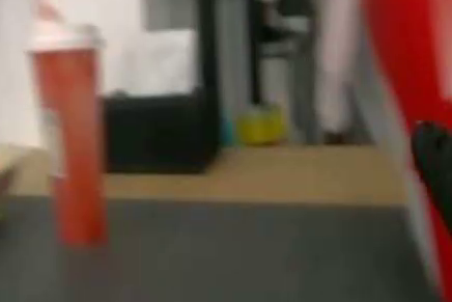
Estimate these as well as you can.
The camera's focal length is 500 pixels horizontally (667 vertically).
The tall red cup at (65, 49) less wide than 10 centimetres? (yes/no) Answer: Yes.
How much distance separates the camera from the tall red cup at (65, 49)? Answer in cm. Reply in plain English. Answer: It's about 53.8 centimetres away.
